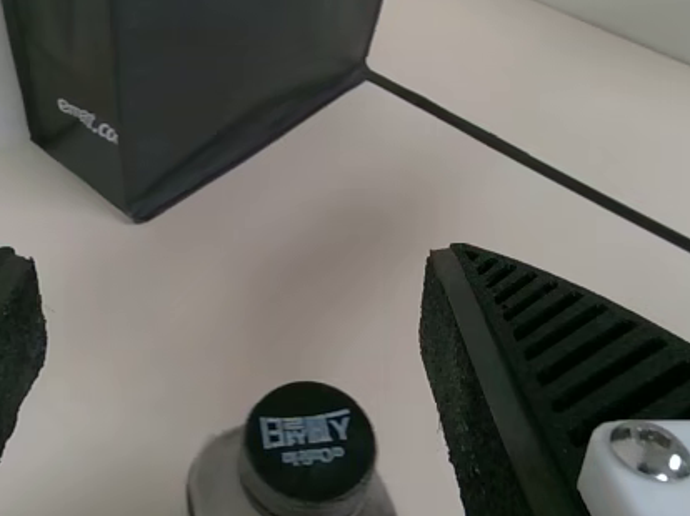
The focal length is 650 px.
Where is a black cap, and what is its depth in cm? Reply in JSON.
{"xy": [307, 456], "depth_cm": 18.1}
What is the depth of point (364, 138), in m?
0.560
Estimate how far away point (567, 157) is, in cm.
56.7
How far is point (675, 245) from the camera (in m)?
0.506
